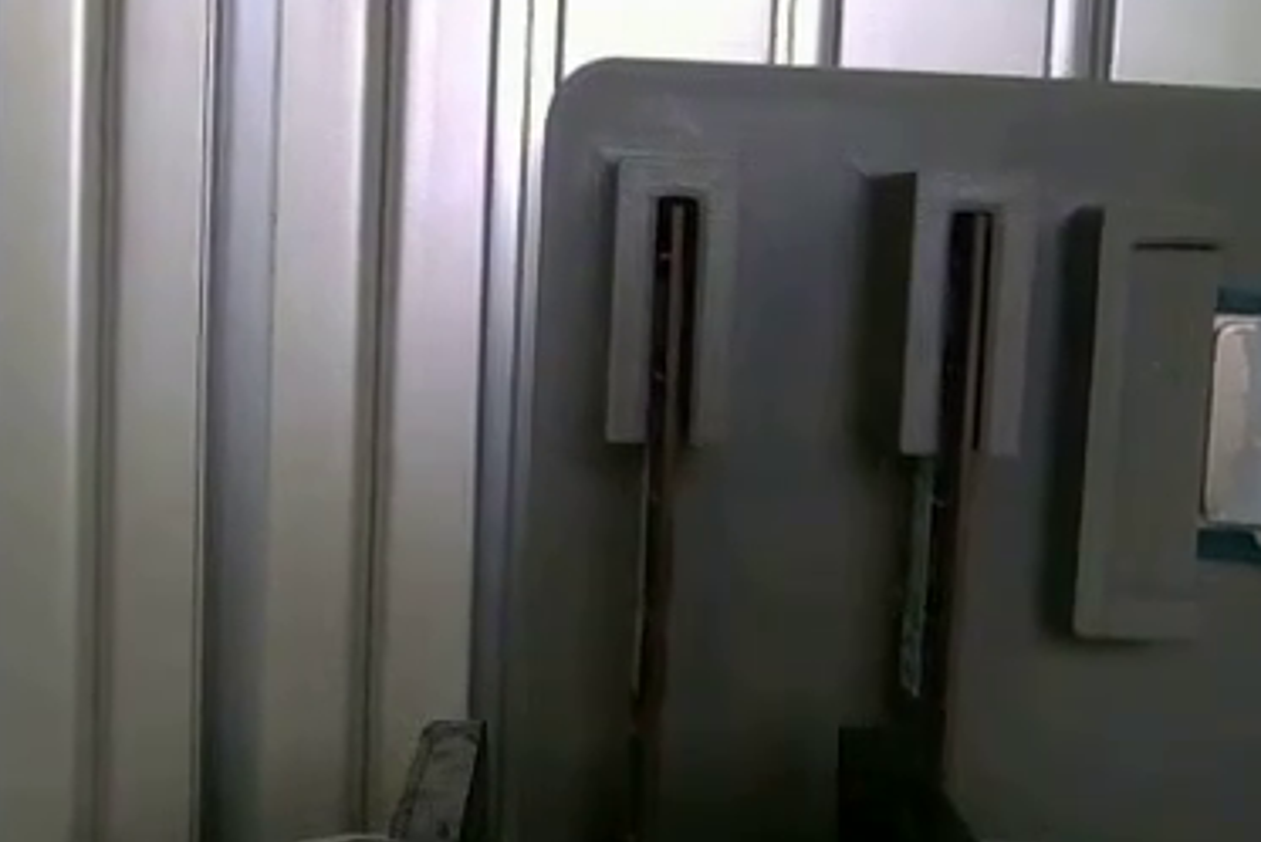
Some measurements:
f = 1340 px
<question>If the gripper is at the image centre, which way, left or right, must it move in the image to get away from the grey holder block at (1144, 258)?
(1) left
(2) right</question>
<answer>1</answer>
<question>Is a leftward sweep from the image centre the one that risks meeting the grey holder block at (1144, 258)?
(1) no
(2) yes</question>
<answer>1</answer>
